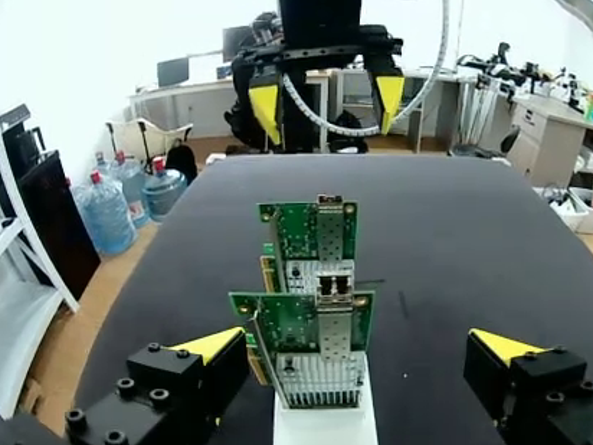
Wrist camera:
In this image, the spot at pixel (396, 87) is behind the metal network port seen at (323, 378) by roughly 51mm.
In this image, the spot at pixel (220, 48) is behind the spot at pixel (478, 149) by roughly 1027mm.
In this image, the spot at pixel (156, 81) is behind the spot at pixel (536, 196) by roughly 2120mm.
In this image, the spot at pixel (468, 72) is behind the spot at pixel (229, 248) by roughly 1677mm.
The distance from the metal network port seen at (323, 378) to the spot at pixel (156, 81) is 3183mm.
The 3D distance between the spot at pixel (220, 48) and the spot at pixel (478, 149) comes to 2536mm.
